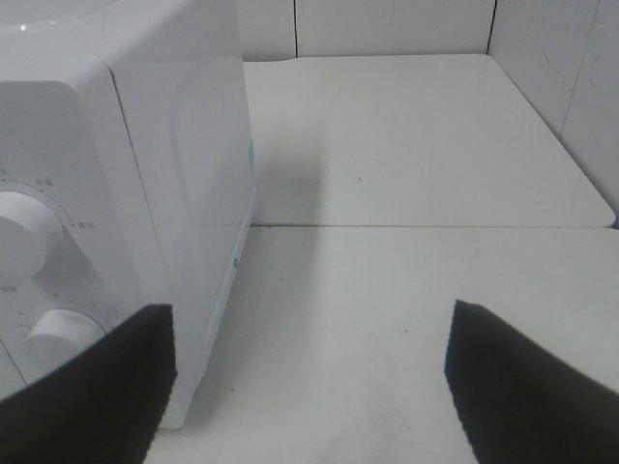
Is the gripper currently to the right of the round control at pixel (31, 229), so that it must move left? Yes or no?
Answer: yes
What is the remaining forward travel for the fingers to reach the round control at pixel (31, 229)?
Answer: 10.0 cm
